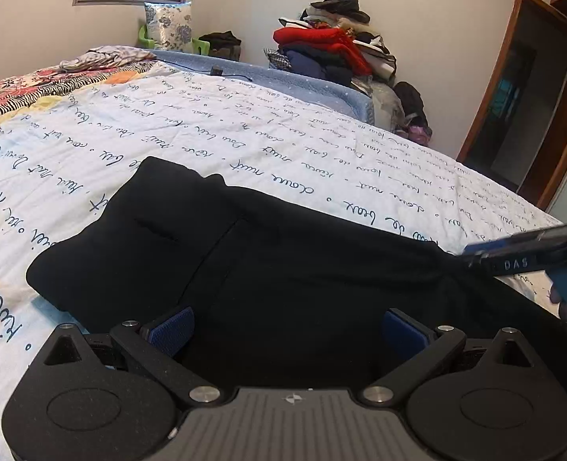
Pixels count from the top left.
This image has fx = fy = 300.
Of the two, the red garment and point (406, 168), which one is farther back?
red garment
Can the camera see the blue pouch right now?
No.
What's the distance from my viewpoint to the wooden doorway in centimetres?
260.9
